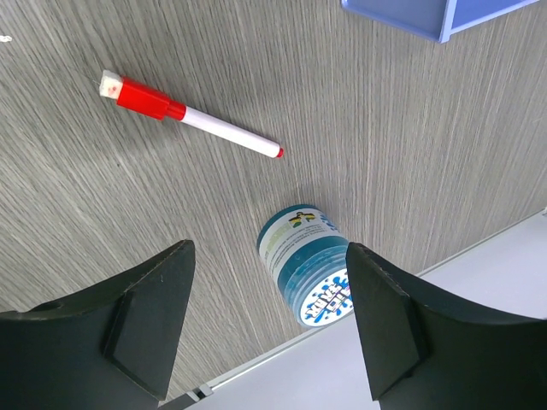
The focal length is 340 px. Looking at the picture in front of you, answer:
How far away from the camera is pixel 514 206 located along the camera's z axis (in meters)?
0.44

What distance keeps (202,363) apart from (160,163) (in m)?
0.24

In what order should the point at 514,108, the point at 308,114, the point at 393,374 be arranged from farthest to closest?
the point at 514,108, the point at 308,114, the point at 393,374

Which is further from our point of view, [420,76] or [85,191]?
[420,76]

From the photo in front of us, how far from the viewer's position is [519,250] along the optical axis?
21.29 inches

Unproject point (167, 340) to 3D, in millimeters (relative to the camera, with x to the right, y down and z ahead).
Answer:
(-36, 45, 110)

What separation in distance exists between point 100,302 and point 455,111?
0.30 metres

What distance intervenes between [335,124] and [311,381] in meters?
0.36

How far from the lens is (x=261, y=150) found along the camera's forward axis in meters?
0.21

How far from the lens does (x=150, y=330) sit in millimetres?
97

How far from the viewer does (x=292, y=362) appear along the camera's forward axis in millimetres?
467

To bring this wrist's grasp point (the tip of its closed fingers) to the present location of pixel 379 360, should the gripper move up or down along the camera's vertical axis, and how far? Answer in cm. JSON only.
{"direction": "down", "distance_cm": 2.9}

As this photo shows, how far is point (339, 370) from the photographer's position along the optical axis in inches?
17.81

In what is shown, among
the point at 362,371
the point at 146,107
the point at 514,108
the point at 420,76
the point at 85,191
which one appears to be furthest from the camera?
the point at 362,371

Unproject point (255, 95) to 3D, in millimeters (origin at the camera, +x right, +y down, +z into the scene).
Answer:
(-12, -65, 199)

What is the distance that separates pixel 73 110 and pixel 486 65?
0.968ft

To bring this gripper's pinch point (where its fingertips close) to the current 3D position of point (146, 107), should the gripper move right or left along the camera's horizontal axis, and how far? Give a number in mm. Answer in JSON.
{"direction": "left", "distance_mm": 60}

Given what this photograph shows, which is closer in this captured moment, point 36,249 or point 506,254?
point 36,249

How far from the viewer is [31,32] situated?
0.14m

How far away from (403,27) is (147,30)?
0.394ft

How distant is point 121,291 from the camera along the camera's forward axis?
3.26 inches

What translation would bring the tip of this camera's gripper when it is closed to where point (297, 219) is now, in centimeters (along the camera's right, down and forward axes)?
(2.0, -0.7, 10.2)

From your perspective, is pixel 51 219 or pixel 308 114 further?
pixel 308 114

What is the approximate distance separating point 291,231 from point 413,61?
148 millimetres

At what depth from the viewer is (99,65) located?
15.7cm

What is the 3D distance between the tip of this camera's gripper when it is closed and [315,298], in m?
0.09

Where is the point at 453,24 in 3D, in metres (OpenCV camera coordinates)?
(0.079, -0.080, 0.147)
